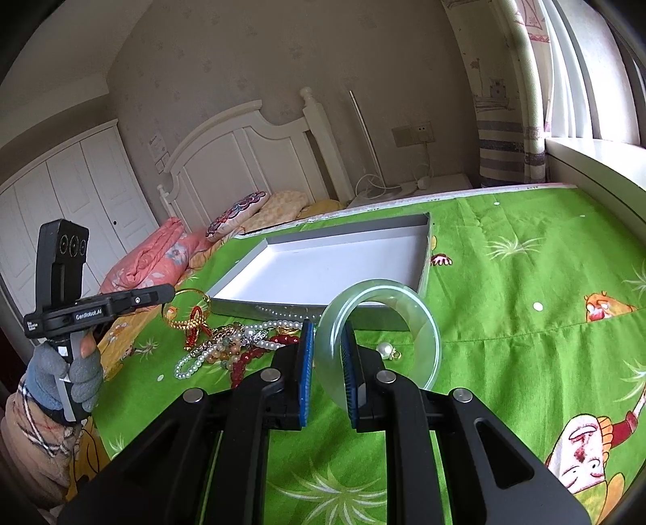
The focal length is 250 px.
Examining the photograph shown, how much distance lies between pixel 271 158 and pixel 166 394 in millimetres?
1194

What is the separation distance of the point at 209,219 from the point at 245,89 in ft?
3.093

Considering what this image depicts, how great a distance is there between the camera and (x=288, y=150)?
3.685 feet

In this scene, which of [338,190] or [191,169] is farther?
[191,169]

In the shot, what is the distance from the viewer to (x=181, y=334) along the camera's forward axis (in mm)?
326

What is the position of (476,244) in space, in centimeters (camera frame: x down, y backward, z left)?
(-2.6, -25.3, -17.8)

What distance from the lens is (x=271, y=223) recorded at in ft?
3.351

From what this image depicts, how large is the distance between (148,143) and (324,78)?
5.252 feet

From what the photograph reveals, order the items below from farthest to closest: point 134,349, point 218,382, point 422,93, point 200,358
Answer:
1. point 422,93
2. point 134,349
3. point 200,358
4. point 218,382

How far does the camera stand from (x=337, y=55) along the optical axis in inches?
31.25

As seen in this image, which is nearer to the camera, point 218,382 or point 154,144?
point 218,382

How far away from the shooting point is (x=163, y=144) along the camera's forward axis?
1445 mm

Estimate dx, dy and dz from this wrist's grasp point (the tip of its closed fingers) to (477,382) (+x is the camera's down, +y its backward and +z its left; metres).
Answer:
(0.041, -0.002, -0.101)

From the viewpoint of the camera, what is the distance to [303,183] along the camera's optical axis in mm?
1206

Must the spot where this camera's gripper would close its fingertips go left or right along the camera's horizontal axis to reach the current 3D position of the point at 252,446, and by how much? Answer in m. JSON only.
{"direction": "left", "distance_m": 0.019}

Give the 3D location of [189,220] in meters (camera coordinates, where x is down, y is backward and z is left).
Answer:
(-0.368, -1.743, 1.069)

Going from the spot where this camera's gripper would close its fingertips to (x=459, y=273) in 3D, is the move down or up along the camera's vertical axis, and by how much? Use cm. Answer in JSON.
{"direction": "up", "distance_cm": 3.0}

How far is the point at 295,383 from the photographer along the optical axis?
7.7 centimetres

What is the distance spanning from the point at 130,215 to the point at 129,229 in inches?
5.37

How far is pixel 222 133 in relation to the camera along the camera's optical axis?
1.184m

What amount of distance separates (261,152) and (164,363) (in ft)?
3.827

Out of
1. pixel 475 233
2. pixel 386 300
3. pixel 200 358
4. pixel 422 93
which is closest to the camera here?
pixel 386 300

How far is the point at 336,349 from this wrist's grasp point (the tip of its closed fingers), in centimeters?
2.1

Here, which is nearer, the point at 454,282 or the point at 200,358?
the point at 454,282

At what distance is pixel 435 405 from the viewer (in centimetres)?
6.9

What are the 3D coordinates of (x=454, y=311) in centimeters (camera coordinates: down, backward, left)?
(3.8, -19.0, -11.1)

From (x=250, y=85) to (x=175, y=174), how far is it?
3.004 ft
